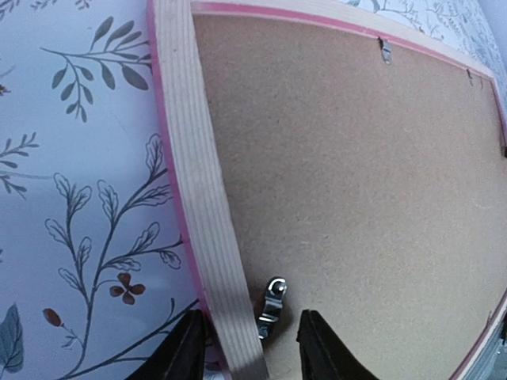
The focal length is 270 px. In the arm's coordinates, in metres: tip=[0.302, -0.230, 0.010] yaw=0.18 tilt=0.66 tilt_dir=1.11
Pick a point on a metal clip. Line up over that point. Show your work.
Metal clip: pixel (277, 285)
Where the gripper would land: (252, 322)
Offset right in the picture ≈ 0.014 m
Offset up in the picture ≈ 0.013 m
Picture right, in the arm's axes = (cos(yaw), sin(yaw)) = (cos(0.18), sin(0.18)) = (0.984, 0.179)
Picture up, in the arm's axes = (-sin(yaw), cos(yaw)) = (-0.179, 0.984)
Move = offset right * picture right + offset up * picture up = 0.014 * (0.984, 0.179) + 0.013 * (-0.179, 0.984) = (0.011, 0.015) m
Goal = tip + move = (0.302, -0.230) + (0.011, 0.015) = (0.313, -0.215) m
Distance to move = sqrt(0.011^2 + 0.015^2) = 0.019 m
Already lined up (within 0.02 m)? 0.019 < 0.02, so yes
